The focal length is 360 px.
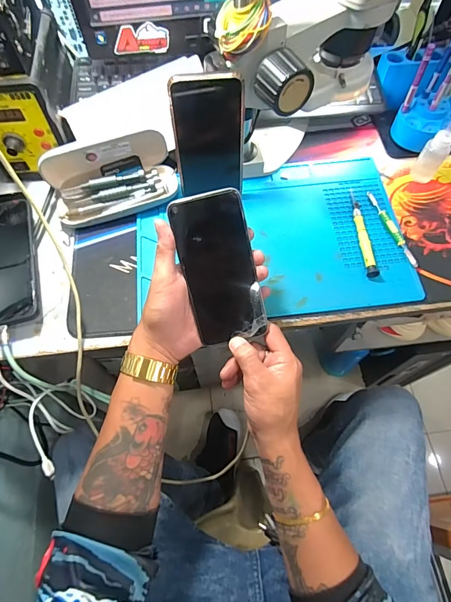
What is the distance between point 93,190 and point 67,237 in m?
0.071

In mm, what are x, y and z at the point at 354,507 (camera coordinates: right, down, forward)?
(174, 277, 490)

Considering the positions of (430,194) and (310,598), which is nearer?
(310,598)

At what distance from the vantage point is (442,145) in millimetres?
460

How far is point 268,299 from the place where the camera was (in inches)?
17.00

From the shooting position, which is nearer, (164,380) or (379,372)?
(164,380)

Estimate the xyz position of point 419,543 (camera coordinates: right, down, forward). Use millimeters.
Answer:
(245, 307, 462)

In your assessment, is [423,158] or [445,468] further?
[445,468]

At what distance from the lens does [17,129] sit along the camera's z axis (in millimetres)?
449

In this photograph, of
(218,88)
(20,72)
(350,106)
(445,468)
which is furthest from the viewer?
(445,468)

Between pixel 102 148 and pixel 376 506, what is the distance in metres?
0.584

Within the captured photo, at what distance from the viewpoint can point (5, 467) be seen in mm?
514

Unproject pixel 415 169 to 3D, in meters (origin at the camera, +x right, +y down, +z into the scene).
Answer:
(0.262, -0.181, 0.504)

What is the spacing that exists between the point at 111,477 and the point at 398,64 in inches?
24.73

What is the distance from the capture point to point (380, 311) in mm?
435

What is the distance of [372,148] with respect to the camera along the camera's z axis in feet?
1.761

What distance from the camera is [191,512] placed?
2.522 feet

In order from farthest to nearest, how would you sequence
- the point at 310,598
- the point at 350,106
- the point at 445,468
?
the point at 445,468 → the point at 350,106 → the point at 310,598

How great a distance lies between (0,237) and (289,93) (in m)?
0.454

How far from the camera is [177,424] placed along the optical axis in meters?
1.035

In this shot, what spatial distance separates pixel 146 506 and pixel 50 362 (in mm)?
288

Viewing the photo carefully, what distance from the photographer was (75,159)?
0.471 metres

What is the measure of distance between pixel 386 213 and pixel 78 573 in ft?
1.674
